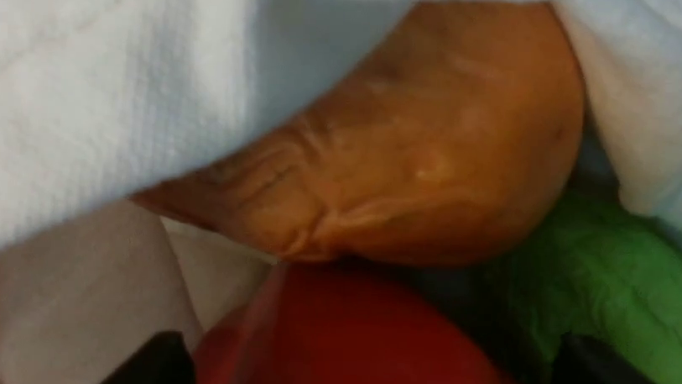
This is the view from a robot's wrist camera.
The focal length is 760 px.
* **3D distance between pixel (489, 165) and pixel (221, 191):** 40 mm
* **3D distance between pixel (384, 87) and pixel (106, 161):** 48 mm
* **3D distance between pixel (494, 232) and pixel (39, 4):** 74 mm
* **pixel (39, 4) distance from lens:** 74 mm
* **pixel (384, 87) camera distance:** 108 mm
* **pixel (489, 165) distance from viewpoint:** 111 mm
* **camera depth of pixel (106, 161):** 71 mm
* **sensor-to-pixel (221, 191) distance:** 115 mm
